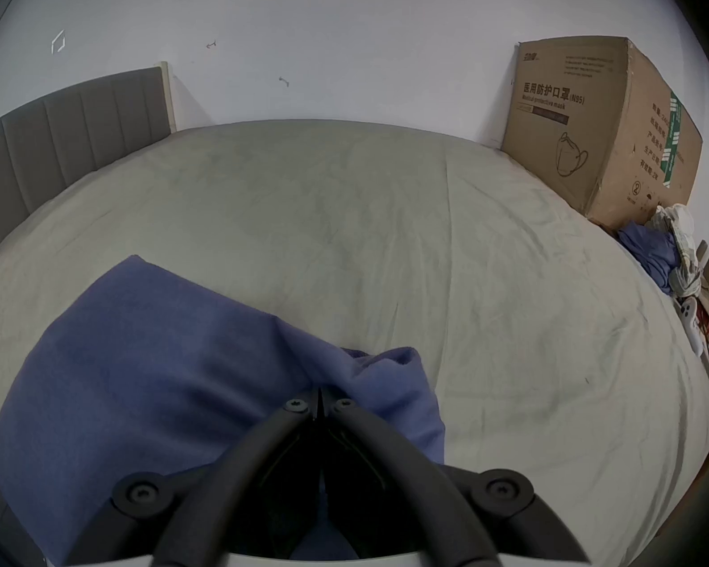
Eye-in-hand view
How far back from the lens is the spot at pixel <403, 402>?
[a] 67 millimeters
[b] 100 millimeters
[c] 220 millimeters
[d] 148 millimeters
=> [b] 100 millimeters
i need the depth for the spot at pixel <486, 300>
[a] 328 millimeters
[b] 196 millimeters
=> [b] 196 millimeters
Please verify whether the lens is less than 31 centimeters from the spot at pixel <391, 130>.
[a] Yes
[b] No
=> [b] No
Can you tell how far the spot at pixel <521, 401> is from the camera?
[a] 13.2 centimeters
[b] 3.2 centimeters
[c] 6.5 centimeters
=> [a] 13.2 centimeters
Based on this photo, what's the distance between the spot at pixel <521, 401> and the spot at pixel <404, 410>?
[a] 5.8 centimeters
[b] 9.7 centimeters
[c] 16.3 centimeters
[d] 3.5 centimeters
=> [b] 9.7 centimeters
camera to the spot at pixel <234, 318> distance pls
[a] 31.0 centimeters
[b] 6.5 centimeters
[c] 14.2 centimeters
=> [c] 14.2 centimeters
